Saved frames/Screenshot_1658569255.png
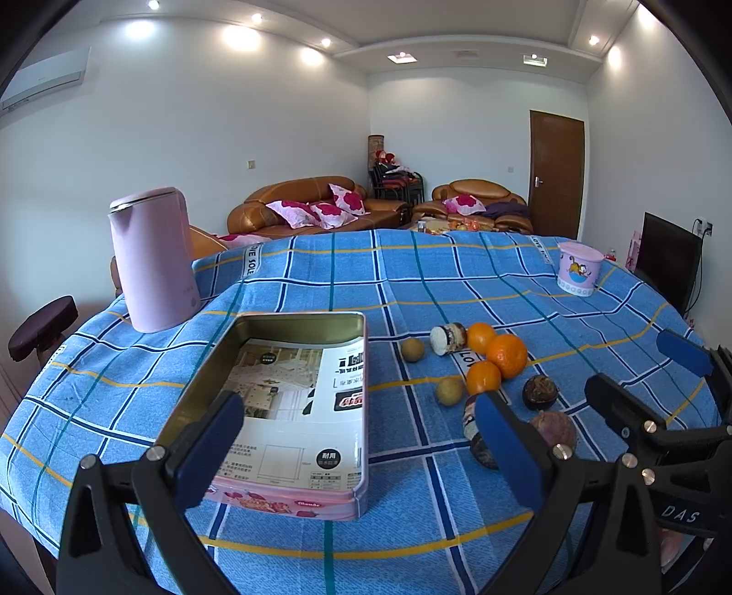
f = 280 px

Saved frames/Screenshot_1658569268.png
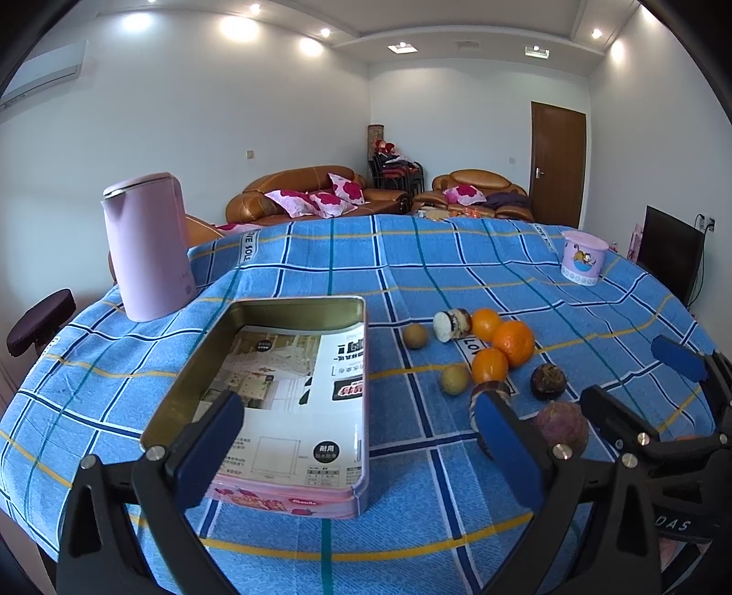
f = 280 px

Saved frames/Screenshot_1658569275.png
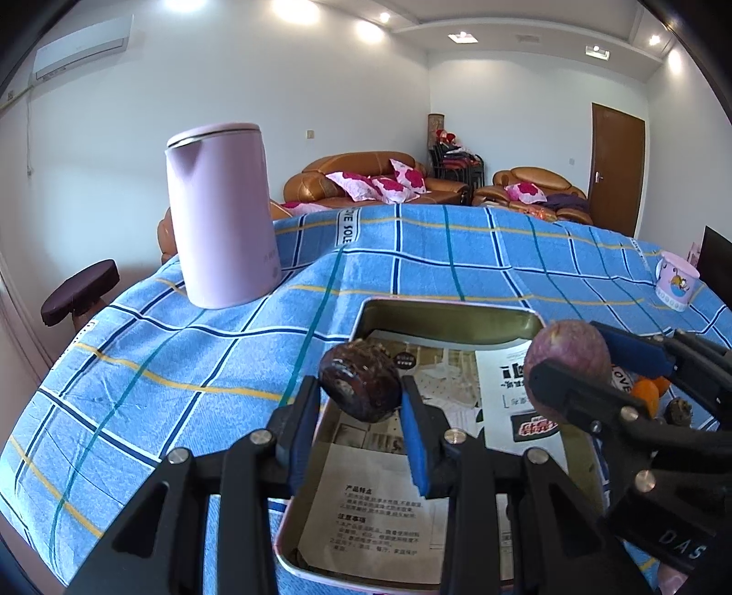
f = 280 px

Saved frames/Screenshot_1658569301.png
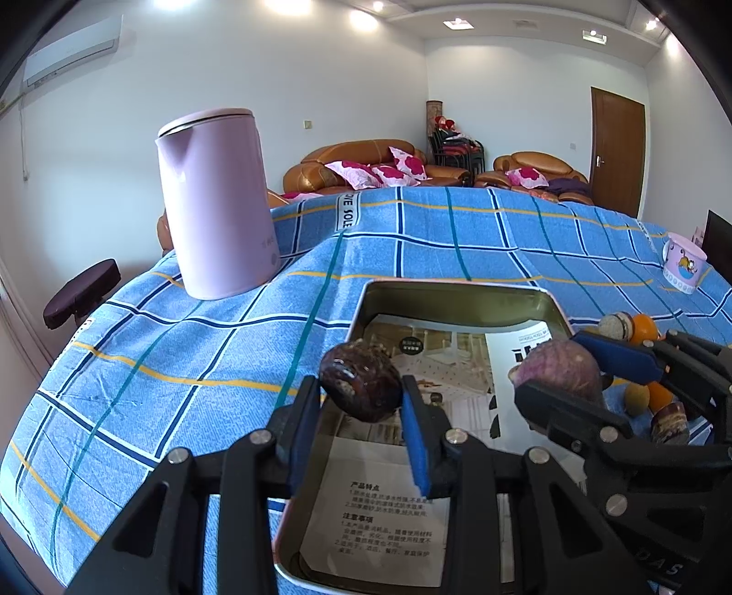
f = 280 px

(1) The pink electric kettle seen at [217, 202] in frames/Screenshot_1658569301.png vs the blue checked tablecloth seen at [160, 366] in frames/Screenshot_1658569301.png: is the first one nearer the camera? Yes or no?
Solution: no
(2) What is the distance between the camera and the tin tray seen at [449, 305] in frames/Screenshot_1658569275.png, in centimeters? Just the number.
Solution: 21.9
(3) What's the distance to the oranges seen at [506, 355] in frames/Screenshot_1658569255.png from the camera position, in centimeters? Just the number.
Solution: 24.6
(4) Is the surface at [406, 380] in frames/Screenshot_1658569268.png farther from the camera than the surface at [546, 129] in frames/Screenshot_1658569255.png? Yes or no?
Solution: no
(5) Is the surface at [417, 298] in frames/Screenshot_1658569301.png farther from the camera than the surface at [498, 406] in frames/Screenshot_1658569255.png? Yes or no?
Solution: yes
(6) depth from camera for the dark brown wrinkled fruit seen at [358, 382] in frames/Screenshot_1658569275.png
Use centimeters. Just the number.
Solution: 10.2
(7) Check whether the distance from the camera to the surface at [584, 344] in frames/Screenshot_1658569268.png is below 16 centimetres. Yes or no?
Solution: no
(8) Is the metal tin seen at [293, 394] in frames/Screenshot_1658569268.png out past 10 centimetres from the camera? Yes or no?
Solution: yes
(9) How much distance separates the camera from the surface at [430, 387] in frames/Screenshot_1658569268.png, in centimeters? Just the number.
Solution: 23.4
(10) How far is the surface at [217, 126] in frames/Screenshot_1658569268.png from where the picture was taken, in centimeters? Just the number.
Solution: 190.5
